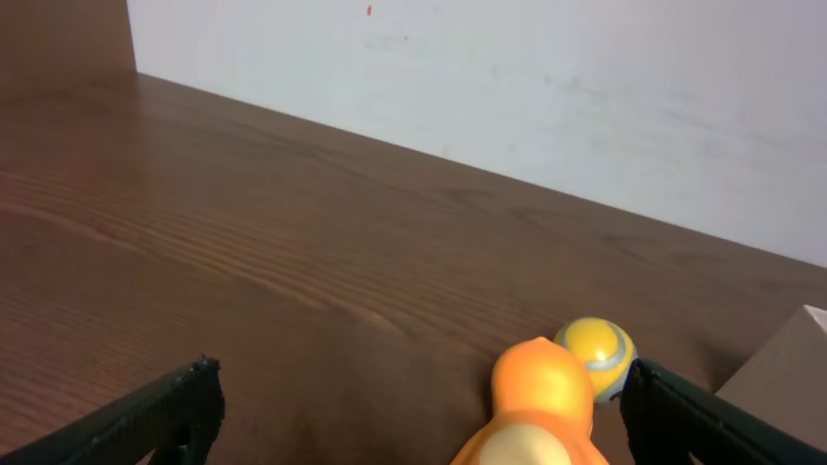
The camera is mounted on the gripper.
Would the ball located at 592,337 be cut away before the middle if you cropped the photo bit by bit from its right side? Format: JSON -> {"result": "yes"}
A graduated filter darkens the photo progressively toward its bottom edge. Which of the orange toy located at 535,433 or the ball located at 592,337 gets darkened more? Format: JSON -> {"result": "the orange toy"}
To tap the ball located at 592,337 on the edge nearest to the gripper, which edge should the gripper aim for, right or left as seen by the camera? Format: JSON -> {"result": "left"}
